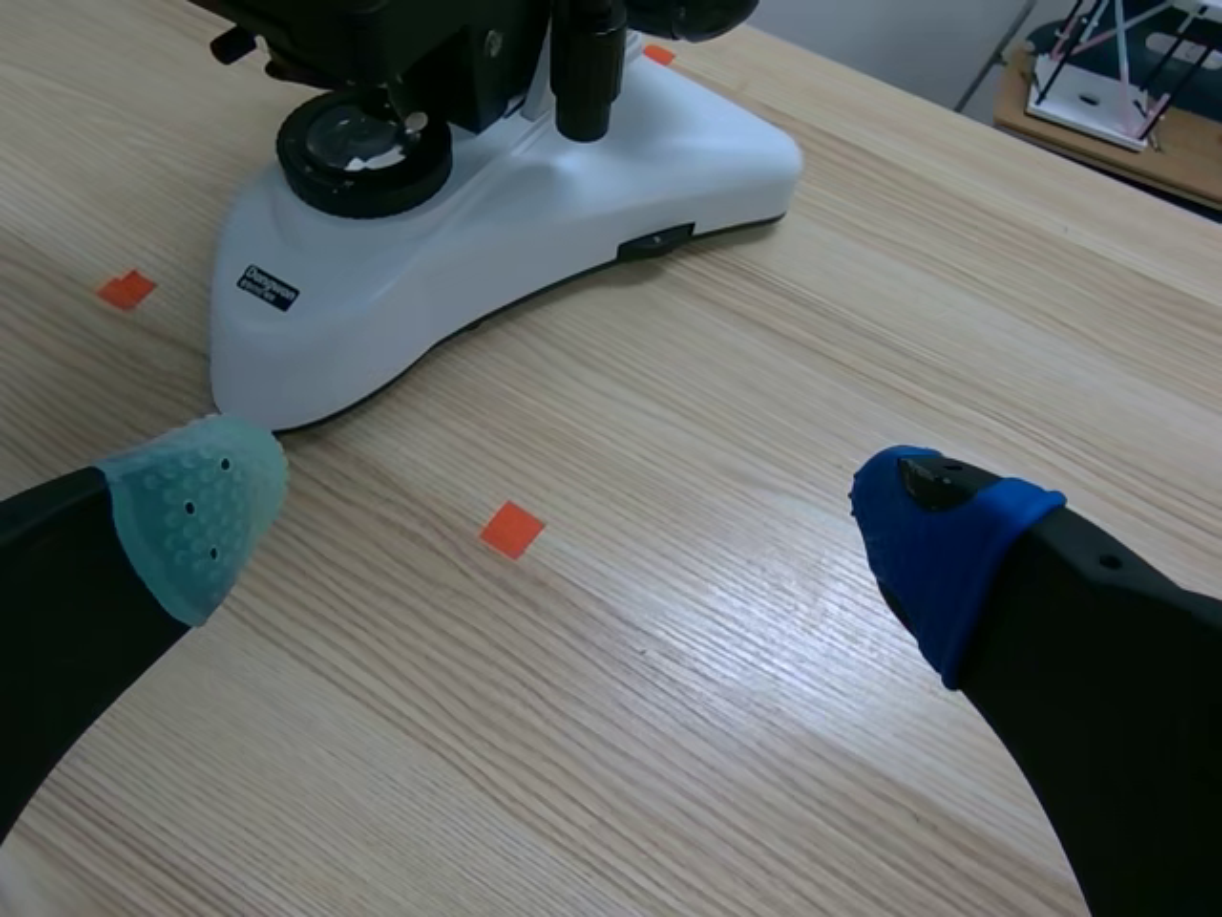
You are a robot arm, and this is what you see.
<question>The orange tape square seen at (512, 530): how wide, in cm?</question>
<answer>I'd estimate 1.9 cm.</answer>
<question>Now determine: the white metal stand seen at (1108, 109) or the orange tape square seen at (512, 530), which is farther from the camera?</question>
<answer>Probably the white metal stand.</answer>
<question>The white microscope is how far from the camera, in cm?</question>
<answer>I'd say 29.6 cm.</answer>
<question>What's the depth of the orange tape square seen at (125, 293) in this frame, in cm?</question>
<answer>Somewhere near 33.9 cm.</answer>
